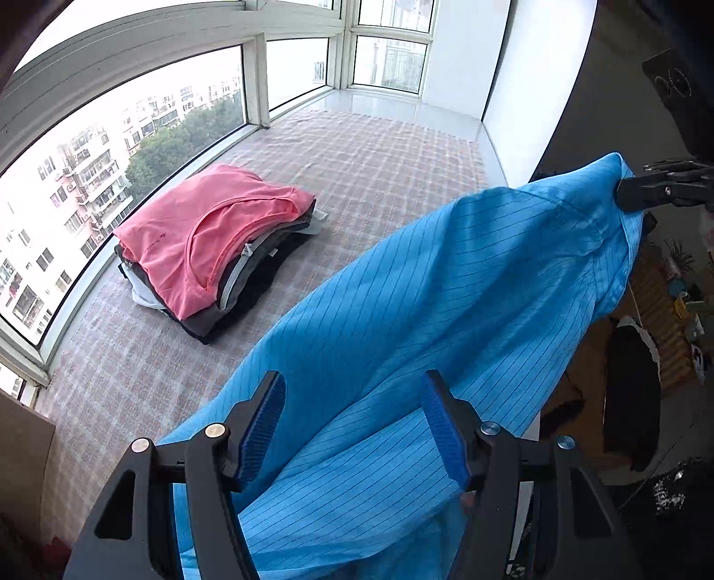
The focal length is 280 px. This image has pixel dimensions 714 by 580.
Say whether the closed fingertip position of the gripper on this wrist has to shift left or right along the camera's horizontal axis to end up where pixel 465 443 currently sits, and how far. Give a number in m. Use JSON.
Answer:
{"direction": "right", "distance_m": 0.031}

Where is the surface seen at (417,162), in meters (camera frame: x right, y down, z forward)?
(0.159, -0.342, 0.609)

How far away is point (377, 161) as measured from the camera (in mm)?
588

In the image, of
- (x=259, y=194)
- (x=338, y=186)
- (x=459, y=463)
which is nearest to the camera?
(x=459, y=463)

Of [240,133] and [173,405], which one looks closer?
[173,405]

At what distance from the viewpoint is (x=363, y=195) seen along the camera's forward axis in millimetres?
503

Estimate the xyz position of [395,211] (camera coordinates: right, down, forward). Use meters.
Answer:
(0.077, -0.164, 0.484)

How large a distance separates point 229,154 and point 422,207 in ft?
1.623

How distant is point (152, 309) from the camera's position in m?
0.316

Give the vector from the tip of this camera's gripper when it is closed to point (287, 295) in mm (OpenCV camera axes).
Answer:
(-87, -42, 229)

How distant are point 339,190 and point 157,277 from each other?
1.203 feet

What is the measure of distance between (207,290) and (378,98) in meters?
1.157

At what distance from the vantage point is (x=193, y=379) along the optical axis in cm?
27.6

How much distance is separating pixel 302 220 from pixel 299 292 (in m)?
0.103

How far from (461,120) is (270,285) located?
1.128m

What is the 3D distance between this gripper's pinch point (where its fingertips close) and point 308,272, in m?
0.274

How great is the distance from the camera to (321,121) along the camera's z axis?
732 millimetres

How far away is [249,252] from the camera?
31.3 cm

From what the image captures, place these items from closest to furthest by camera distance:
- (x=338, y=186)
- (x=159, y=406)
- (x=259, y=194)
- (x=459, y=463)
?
(x=459, y=463)
(x=159, y=406)
(x=259, y=194)
(x=338, y=186)

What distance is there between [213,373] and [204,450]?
0.259m

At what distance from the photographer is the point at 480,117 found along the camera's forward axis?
1.055 meters

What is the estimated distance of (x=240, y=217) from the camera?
32.0 centimetres

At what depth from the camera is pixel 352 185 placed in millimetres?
519

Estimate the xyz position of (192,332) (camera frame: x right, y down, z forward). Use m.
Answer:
(-0.196, 0.039, 0.291)

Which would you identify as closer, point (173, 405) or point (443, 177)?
point (173, 405)

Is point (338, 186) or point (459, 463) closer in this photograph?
point (459, 463)

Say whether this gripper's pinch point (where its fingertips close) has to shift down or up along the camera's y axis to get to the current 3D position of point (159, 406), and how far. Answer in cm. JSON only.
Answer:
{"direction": "down", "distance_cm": 9.2}
